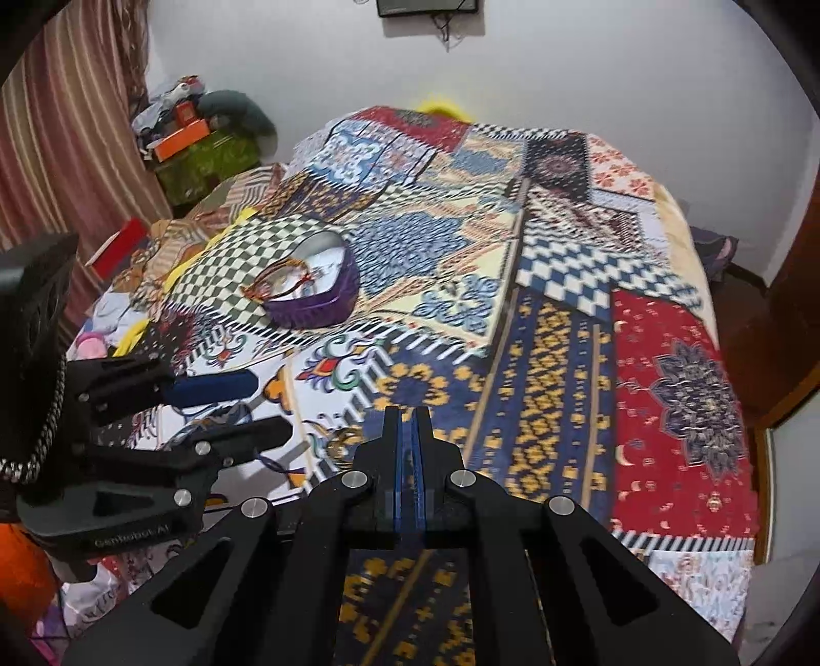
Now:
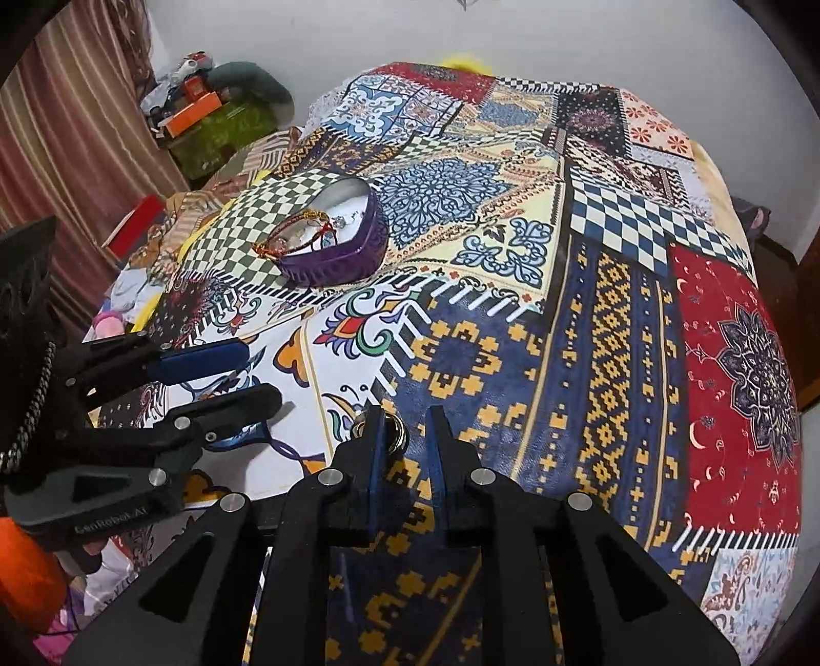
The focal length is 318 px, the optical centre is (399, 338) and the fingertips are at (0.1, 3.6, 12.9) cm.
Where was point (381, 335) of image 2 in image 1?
[351, 374]
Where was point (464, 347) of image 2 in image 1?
[418, 384]
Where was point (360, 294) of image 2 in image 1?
[335, 339]
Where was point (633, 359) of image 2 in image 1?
[566, 393]
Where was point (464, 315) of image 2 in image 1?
[419, 359]
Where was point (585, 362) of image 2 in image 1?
[520, 396]
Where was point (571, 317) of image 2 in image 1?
[510, 359]
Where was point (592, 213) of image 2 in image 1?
[539, 267]
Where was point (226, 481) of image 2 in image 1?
[221, 490]
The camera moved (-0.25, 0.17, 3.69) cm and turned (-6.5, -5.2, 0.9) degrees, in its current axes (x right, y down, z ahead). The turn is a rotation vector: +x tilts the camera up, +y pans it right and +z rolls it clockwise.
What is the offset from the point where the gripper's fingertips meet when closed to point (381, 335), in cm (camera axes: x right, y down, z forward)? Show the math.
In image 1: (351, 374)
Lens distortion: small
Corrected for the turn = (351, 374) rotated by (6.5, 5.2, -0.9) degrees = (381, 338)
Shift in y = 338 - 335 = 3 px, too small to triangulate
Estimated depth: about 15.3 cm
Right of the camera = (x - centre x) * depth / focal length = (381 - 399) * 15.3 / 318 = -0.9 cm
Down from the camera = (y - centre y) * depth / focal length = (335 - 338) * 15.3 / 318 = -0.1 cm
Offset = (right, down, depth) - fingertips = (-0.9, -0.1, 15.3) - (0.1, 3.6, 12.9) = (-1.0, -3.7, 2.4) cm
Between the fingers? no
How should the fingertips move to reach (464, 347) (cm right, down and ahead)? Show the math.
In image 1: (418, 384)
Lens distortion: small
Corrected for the turn = (418, 384) rotated by (6.5, 5.2, -0.9) degrees = (447, 347)
Shift in x = 447 - 464 = -17 px
Pixels from centre = 447 - 399 = 48 px
Depth = (focal length * move right - pixels from centre * move ahead) / shift = (318 * (-0.25) - 48 * 3.69) / (-17) = (-79.5 - 177.12) / (-17) = -256.62 / (-17) = 15.1 cm
Right of the camera = (x - centre x) * depth / focal length = (464 - 399) * 15.1 / 318 = 3.1 cm
Down from the camera = (y - centre y) * depth / focal length = (347 - 338) * 15.1 / 318 = 0.4 cm
Offset = (right, down, depth) - fingertips = (3.1, 0.4, 15.1) - (0.1, 3.6, 12.9) = (3.0, -3.2, 2.2) cm
Between the fingers? no
